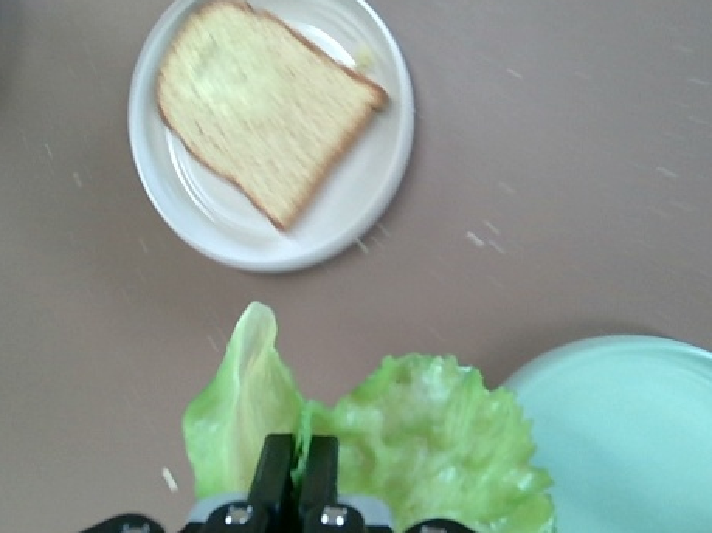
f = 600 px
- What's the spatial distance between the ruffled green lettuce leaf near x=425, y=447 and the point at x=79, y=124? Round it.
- Approximately 16 in.
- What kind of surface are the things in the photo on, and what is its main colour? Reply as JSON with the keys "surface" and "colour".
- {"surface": "flat tabletop with small light flecks", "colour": "greyish brown"}
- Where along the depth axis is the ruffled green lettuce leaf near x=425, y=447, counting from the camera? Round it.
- Maybe 6 in.
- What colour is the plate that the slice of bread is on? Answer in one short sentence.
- The plate under the bread is white.
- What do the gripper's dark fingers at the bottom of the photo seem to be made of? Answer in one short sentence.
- They seem to be made of black plastic.
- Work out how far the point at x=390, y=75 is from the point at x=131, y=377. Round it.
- Roughly 12 in in a straight line.
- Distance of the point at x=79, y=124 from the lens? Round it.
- Estimated at 18 in.
